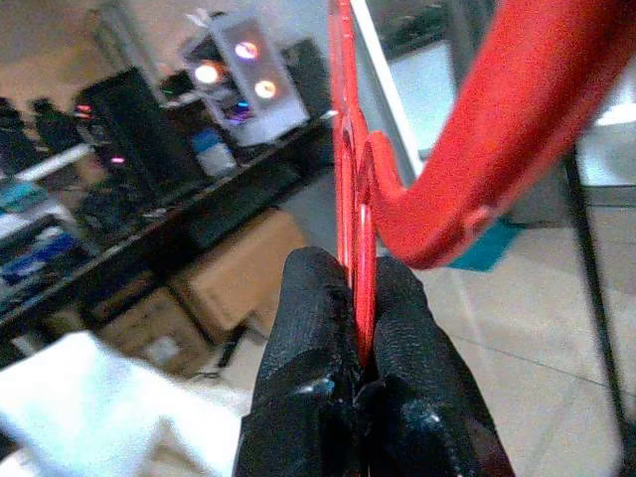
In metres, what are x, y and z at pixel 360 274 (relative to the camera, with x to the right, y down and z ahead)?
(0.007, 0.007, 0.071)

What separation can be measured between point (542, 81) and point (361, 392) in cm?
5.1

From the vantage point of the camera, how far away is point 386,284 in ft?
0.26

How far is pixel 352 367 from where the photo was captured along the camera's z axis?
0.06 metres

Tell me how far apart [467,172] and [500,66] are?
0.02m

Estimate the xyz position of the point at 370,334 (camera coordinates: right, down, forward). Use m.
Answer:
(0.009, 0.017, 0.068)

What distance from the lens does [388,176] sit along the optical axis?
70 millimetres

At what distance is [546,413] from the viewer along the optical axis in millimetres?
893

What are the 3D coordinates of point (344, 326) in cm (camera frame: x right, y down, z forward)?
(0.4, 1.5, 6.6)

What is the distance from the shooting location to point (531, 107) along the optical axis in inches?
2.20

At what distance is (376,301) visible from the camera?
73 mm

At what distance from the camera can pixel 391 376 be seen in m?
0.06

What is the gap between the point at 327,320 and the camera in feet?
0.22

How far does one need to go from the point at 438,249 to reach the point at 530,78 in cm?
2.7

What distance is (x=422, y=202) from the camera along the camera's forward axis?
6.2 cm
